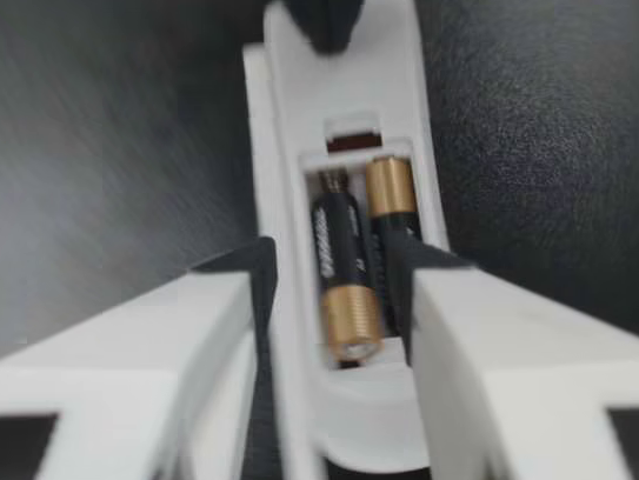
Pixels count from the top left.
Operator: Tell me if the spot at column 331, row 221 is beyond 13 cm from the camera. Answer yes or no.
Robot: Yes
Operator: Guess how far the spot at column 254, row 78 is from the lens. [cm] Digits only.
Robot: 24.5
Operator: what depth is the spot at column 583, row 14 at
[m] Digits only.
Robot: 0.243
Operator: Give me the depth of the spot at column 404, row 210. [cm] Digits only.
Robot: 20.9
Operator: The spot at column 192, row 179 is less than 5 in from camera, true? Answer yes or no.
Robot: No
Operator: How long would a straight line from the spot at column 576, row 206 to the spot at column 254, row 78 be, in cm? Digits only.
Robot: 10.9
